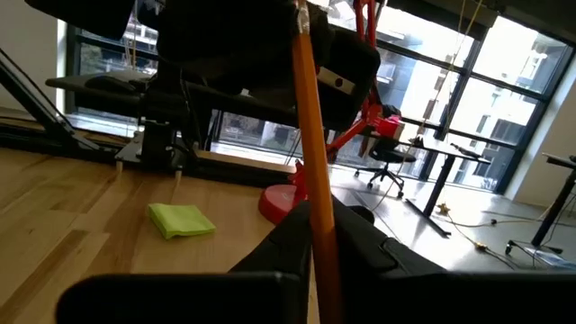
Prompt: I want to know how far the spot at pixel column 68, row 48 is from the spot at pixel column 484, row 122. Use m.
Response: Around 5.21 m.

Prompt: Is the spot at pixel column 393, row 93 more distant from the camera than 2 m?
Response: Yes.

Prompt: Where along the depth axis is the spot at pixel column 484, row 122, counting from the camera, in m?
Response: Close to 4.22 m.

Prompt: Identify the one closer to the camera: the spot at pixel column 213, row 162 or the spot at pixel column 443, row 195.
Response: The spot at pixel column 213, row 162 sits closer.

Prompt: distance from camera to the spot at pixel column 65, row 160, in m?
Response: 0.53 m, roughly.

Prompt: Any idea how far the spot at pixel column 65, row 160 is from the spot at pixel column 443, row 195, in m?
Response: Looks like 4.17 m.

